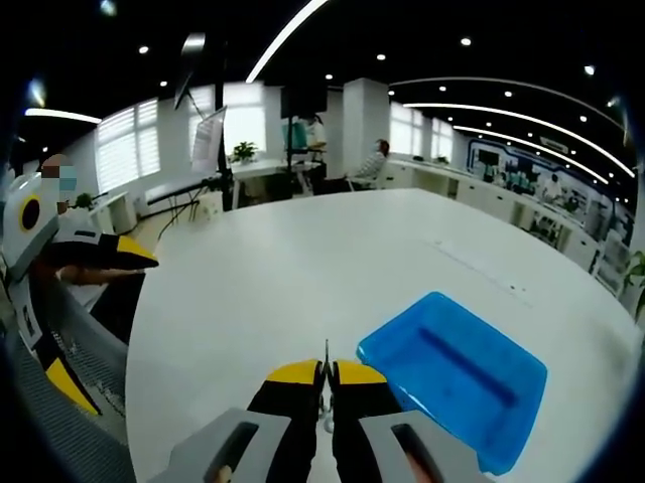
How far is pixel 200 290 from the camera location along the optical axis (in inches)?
11.16

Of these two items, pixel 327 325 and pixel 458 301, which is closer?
pixel 327 325

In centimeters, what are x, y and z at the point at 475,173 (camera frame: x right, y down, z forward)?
(373.0, -208.2, 403.7)

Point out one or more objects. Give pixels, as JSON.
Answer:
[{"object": "tweezers", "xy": [325, 386]}]

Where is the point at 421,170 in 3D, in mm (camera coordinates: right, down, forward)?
(1436, -1289, 2752)

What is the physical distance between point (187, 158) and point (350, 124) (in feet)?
10.855

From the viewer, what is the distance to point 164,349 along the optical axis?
18.2cm

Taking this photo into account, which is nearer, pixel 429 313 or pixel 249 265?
pixel 429 313

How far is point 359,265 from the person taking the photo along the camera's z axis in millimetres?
355

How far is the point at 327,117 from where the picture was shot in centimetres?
404.9

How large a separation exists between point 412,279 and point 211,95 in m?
4.740

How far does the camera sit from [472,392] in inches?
5.55

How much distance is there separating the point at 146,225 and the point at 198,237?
3783 millimetres

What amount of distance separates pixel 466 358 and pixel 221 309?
303 millimetres

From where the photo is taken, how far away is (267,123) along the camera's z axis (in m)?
3.699

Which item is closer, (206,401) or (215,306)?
(206,401)

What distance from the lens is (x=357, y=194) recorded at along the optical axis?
2.616ft

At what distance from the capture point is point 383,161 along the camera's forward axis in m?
2.015
